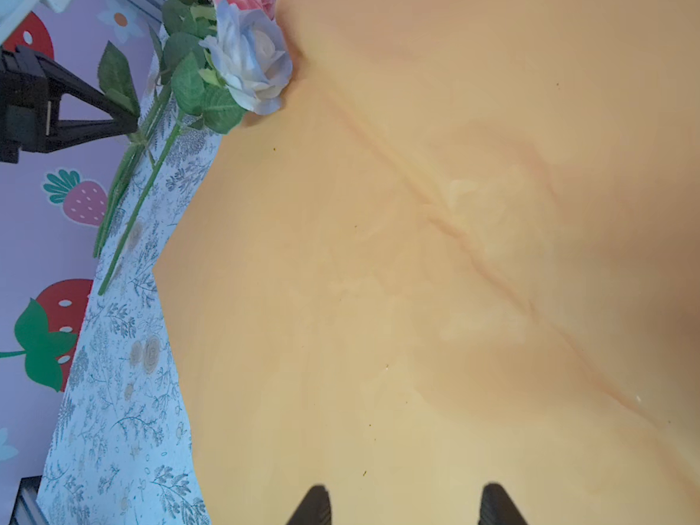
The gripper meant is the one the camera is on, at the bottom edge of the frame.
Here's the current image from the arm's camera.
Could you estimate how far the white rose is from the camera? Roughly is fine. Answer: Maybe 34cm.
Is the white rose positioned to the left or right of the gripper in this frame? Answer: Left, judging by the image.
